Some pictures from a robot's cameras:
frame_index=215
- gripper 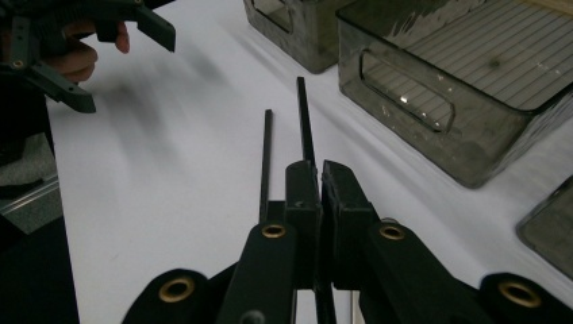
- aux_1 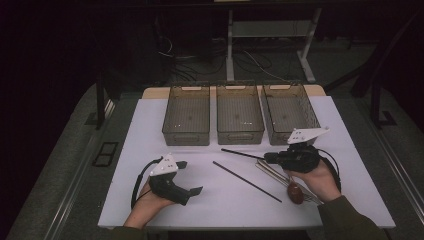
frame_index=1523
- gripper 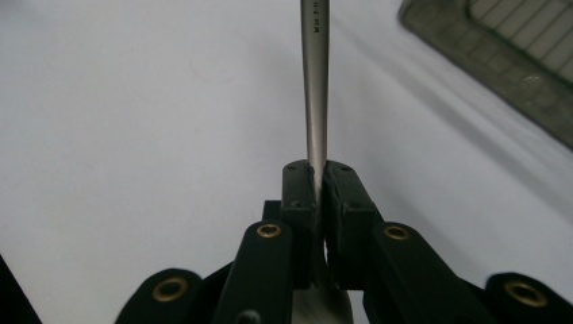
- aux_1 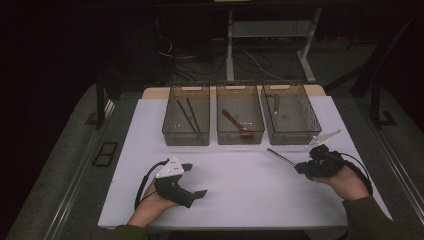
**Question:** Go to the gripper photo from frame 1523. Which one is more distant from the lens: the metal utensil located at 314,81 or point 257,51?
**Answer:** point 257,51

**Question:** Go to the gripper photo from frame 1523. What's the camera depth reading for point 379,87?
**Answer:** 17.1 cm

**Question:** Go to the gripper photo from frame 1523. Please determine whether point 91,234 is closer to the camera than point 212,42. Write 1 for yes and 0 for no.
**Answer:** 1

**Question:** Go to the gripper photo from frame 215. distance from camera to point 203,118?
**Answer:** 29.4 cm

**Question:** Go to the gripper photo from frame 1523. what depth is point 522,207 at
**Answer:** 14.7 cm

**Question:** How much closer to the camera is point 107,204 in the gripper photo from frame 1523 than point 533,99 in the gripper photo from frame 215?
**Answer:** 7.7 cm

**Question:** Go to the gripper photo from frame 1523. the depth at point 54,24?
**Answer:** 20.4 cm

